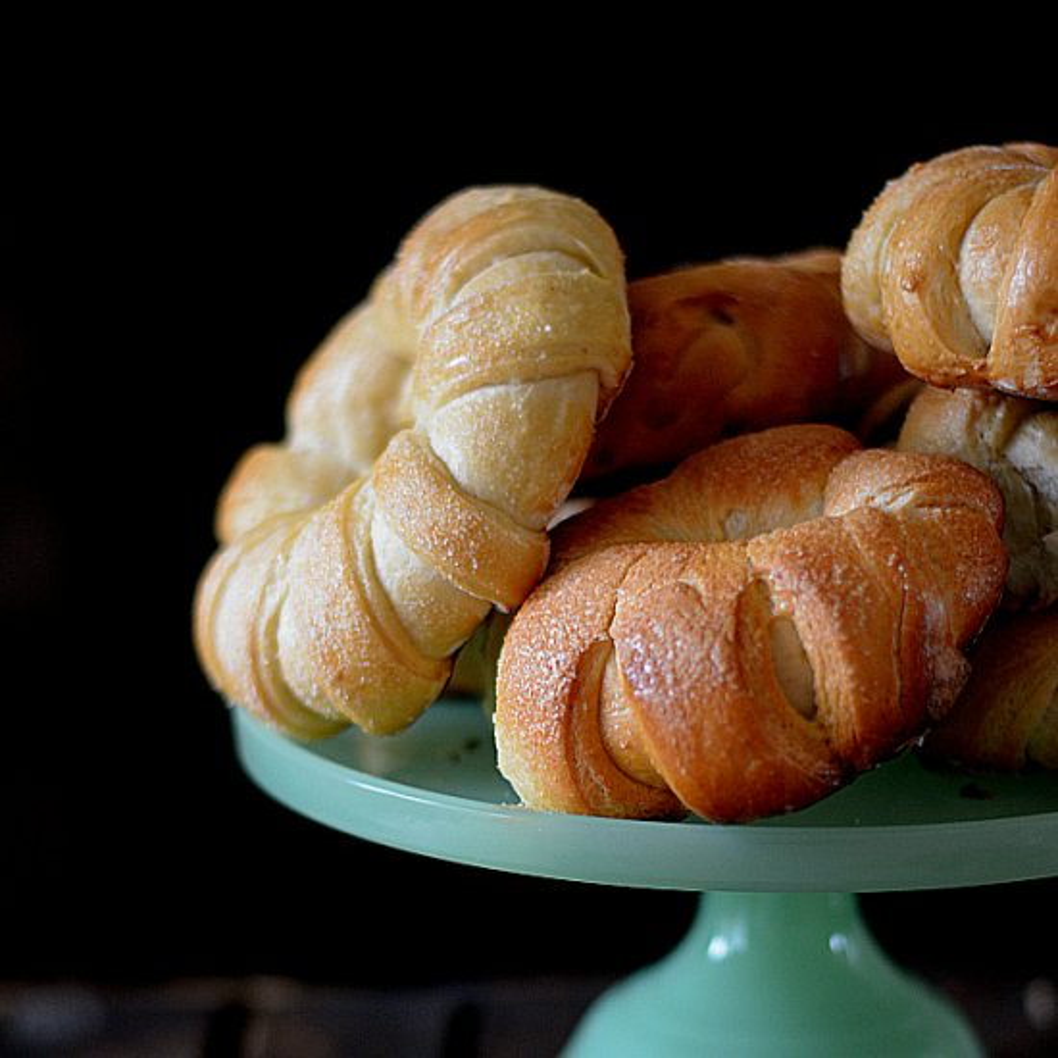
distance from camera to the golden brown pastry at pixel column 418, row 464 - 17 in.
estimated depth of point column 995, row 658 - 17 in.
distance camera to point column 412, row 453 - 18 in.
camera range to point column 545, row 264 - 18 in.
point column 768, row 678 distance from viewpoint - 16 in.
